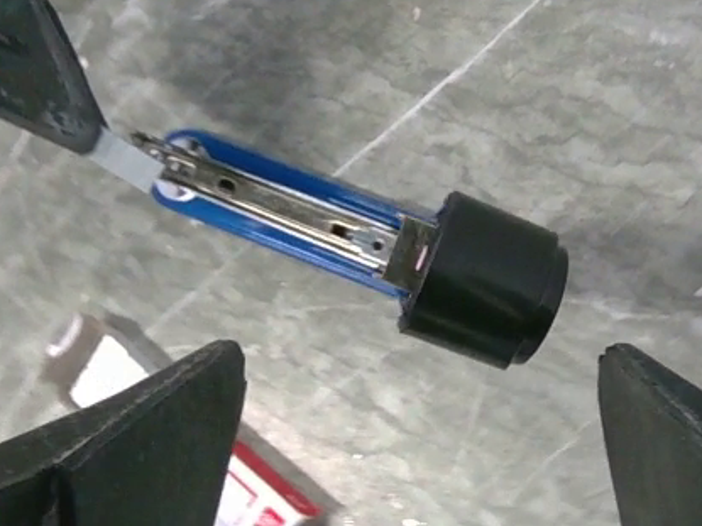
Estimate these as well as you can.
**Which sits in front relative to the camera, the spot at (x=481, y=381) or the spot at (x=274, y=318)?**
the spot at (x=481, y=381)

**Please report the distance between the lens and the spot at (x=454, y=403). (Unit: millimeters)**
272 mm

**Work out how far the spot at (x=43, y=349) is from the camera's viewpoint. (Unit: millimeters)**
365 mm

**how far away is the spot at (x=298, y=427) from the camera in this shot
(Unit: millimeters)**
299 mm

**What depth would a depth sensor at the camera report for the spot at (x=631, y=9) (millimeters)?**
265 mm

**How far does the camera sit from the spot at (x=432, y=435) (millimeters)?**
274 mm

